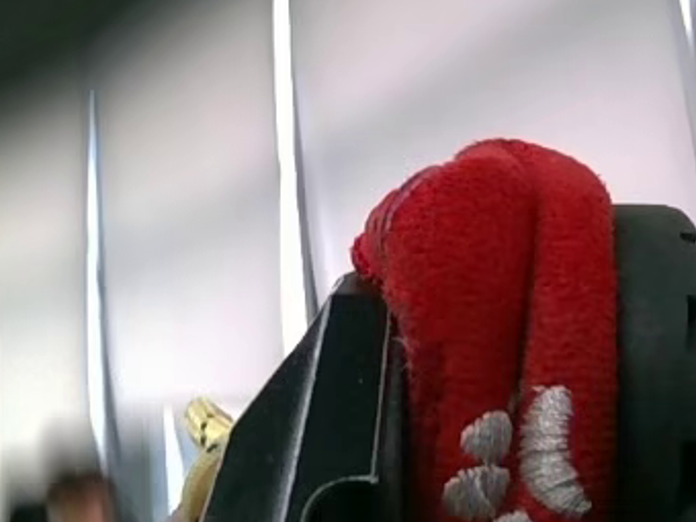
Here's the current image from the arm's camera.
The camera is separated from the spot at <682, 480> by 7.2 cm.
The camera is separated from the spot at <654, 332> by 7.5 cm.
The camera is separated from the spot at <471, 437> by 7.1 cm.
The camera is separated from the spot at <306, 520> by 6.2 cm.
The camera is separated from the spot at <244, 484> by 6.6 cm.
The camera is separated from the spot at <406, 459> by 7.4 cm.
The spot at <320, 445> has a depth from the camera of 6.6 cm.
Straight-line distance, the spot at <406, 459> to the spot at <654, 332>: 2.7 cm.
